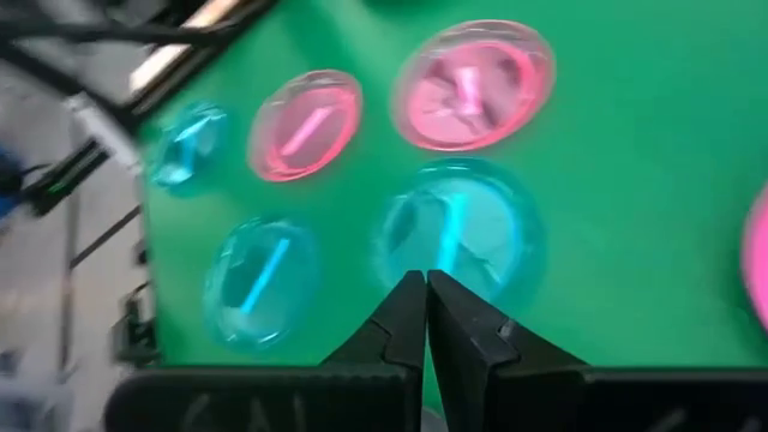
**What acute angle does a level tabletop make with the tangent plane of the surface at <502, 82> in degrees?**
3°

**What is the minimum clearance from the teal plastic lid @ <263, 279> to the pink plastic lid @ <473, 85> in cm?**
14.8 centimeters

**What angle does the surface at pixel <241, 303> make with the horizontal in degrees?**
2°

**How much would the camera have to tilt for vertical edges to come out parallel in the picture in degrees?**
55°

